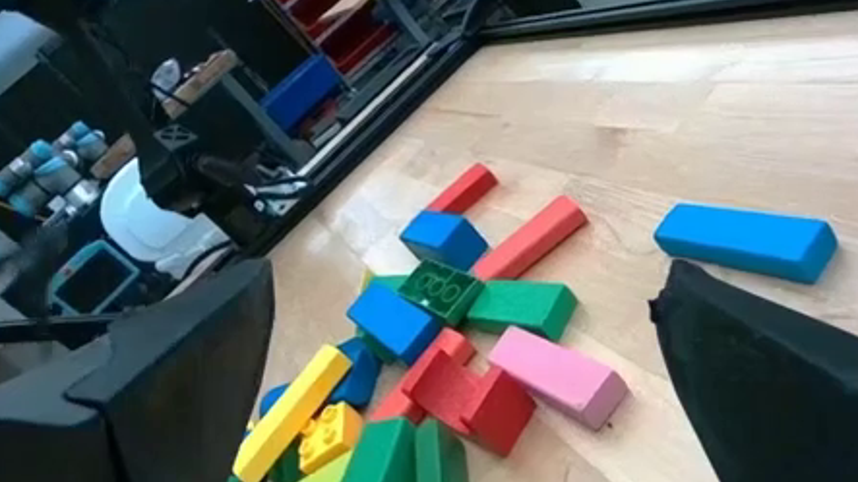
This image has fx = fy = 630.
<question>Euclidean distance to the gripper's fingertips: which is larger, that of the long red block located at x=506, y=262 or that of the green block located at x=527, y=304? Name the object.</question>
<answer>the long red block</answer>
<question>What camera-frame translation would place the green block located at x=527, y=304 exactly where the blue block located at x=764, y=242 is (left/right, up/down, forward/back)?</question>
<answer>8.8 cm to the right; 4.0 cm up; 7.0 cm back</answer>
